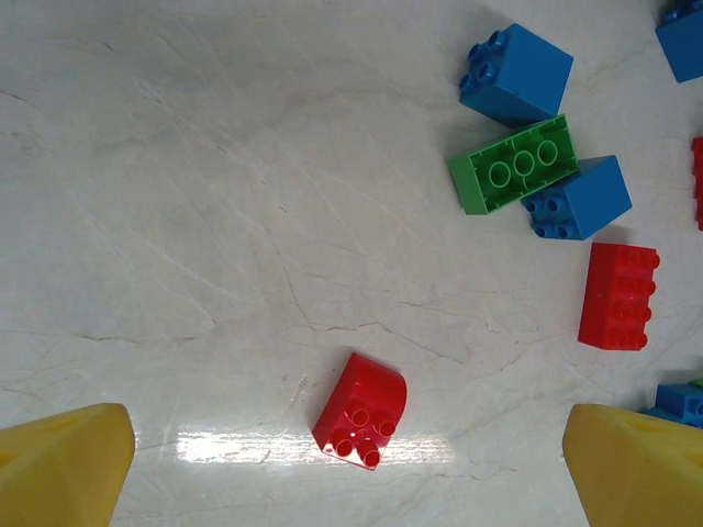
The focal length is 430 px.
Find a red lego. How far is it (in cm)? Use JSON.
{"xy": [359, 417], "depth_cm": 20.7}
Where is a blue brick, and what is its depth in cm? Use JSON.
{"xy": [513, 82], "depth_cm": 20.4}
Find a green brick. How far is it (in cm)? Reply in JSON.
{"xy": [494, 176], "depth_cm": 22.4}
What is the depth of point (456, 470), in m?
0.252
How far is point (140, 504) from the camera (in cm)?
19.9
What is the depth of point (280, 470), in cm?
21.9
